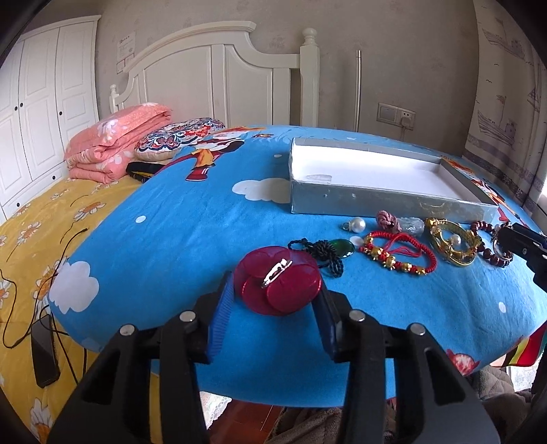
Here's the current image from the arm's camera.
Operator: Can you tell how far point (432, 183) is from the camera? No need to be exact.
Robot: roughly 0.26m
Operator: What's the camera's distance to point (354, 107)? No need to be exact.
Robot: roughly 0.75m
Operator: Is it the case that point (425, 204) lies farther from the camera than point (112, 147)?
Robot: no
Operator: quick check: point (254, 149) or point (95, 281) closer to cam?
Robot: point (95, 281)
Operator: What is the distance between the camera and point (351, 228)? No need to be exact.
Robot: roughly 0.17m
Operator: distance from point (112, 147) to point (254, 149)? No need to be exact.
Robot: roughly 0.79m
